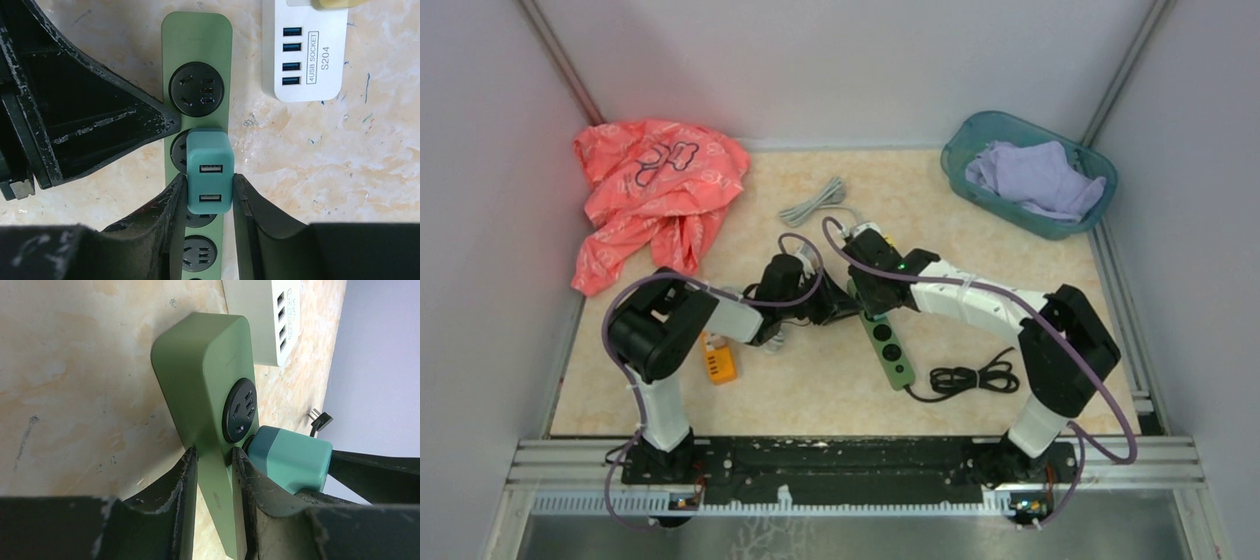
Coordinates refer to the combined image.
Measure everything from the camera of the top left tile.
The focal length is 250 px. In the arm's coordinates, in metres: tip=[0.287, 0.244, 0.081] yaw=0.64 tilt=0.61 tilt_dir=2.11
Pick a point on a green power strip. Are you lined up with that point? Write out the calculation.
Green power strip: at (196, 44)
Spot straight below the gripper: (213, 176)
Gap right in the picture ~ -0.009 m
Gap up in the picture ~ 0.077 m
Picture right, in the arm's axes = (cos(yaw), sin(yaw)) = (cos(0.64), sin(0.64)) = (0.802, 0.597)
Picture up, in the arm's axes = (-sin(yaw), cos(yaw)) = (-0.597, 0.802)
Move = gap right * picture right + gap up * picture up = -0.009 * (0.802, 0.597) + 0.077 * (-0.597, 0.802) = (-0.053, 0.056) m
Target = tip + move = (0.287, 0.244) + (-0.053, 0.056) = (0.234, 0.300) m
Length of the move = sqrt((-0.053)**2 + 0.056**2) = 0.077 m
Lined up (within 0.02 m)? 0.077 >= 0.02, so no
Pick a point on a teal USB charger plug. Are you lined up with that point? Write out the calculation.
Teal USB charger plug: at (208, 169)
Spot straight below the gripper: (213, 176)
Gap right in the picture ~ -0.003 m
Gap up in the picture ~ 0.009 m
Picture right, in the arm's axes = (cos(yaw), sin(yaw)) = (cos(0.64), sin(0.64)) = (0.802, 0.597)
Picture up, in the arm's axes = (-sin(yaw), cos(yaw)) = (-0.597, 0.802)
Move = gap right * picture right + gap up * picture up = -0.003 * (0.802, 0.597) + 0.009 * (-0.597, 0.802) = (-0.008, 0.005) m
Target = tip + move = (0.287, 0.244) + (-0.008, 0.005) = (0.279, 0.249) m
Length of the move = sqrt((-0.008)**2 + 0.005**2) = 0.009 m
Lined up (within 0.02 m)? 0.009 < 0.02, so yes
